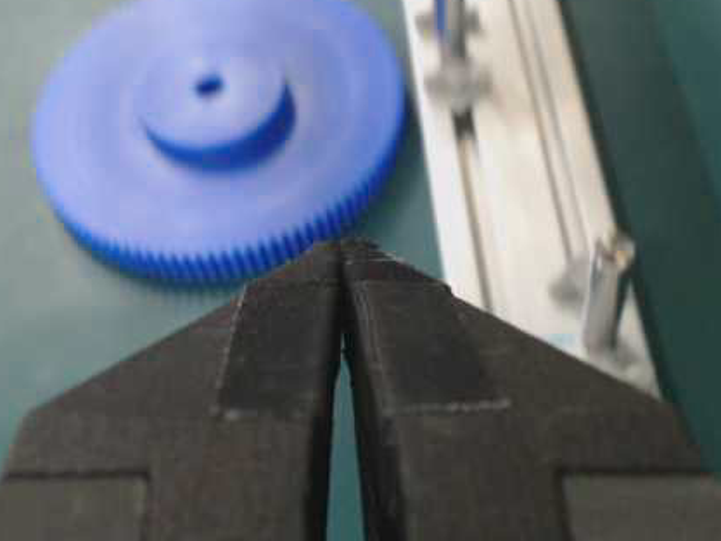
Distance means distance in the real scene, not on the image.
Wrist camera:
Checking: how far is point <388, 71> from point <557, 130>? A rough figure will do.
Point <388, 71> and point <557, 130> sit about 70 mm from each other.
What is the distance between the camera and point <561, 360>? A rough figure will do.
The distance from the camera to point <561, 360> comes out to 106 mm.
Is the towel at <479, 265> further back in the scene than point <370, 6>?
I don't see any towel in this image.
